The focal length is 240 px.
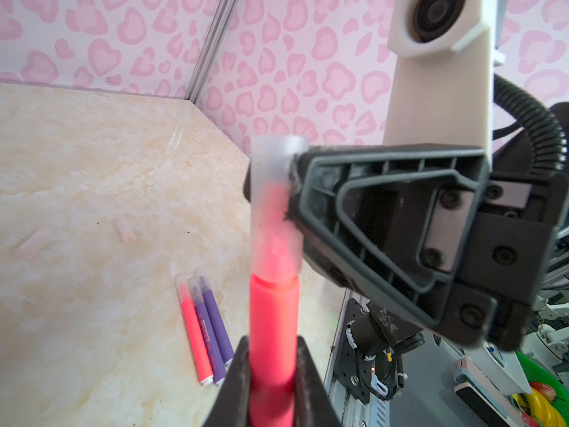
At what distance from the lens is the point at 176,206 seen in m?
0.434

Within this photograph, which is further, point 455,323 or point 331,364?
point 331,364

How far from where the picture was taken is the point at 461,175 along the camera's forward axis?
9.1cm

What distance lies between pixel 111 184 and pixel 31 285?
18.4 centimetres

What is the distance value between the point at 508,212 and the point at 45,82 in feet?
2.349

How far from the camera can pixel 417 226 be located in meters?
0.095

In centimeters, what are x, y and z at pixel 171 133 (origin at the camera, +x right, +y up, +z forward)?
(-28.2, 18.4, 57.6)

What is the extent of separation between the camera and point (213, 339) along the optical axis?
306mm

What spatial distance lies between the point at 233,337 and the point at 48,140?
0.408 metres

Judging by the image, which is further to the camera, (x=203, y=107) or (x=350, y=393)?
(x=203, y=107)

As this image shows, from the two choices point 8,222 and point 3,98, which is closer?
point 8,222

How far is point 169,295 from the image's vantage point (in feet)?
1.054

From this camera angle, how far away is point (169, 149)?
1.736 ft

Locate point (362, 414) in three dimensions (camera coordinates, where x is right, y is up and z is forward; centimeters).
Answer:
(12.2, -29.5, 38.5)

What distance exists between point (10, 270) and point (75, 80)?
45.2 cm

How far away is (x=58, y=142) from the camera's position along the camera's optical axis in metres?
0.367

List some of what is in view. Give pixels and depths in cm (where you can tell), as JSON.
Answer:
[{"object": "pink-red pen", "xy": [273, 317], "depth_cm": 6.7}, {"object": "pen cap", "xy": [274, 206]}]

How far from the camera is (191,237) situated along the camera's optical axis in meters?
0.409
